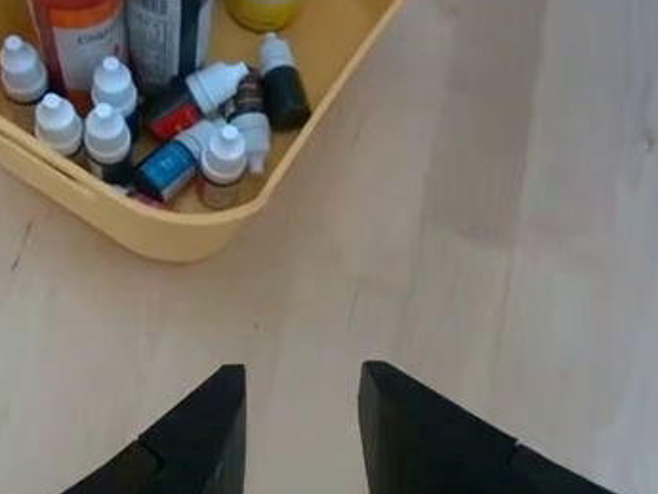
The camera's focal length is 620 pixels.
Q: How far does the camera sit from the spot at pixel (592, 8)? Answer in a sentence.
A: From where the picture was taken, the spot at pixel (592, 8) is about 38.5 centimeters away.
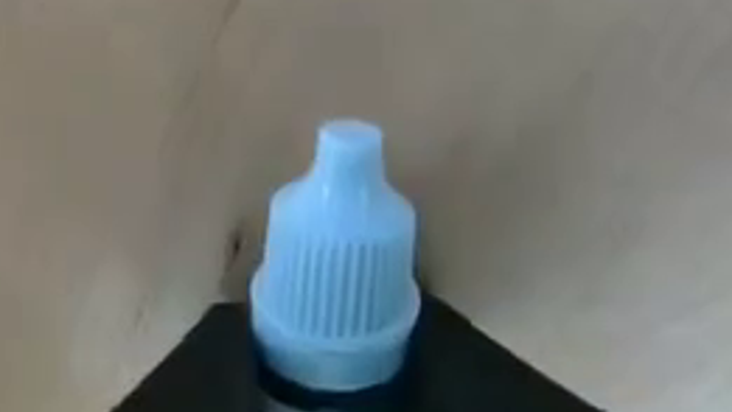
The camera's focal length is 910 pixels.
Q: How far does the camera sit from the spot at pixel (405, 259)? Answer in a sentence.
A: From where the picture was taken, the spot at pixel (405, 259) is about 8.9 centimeters away.
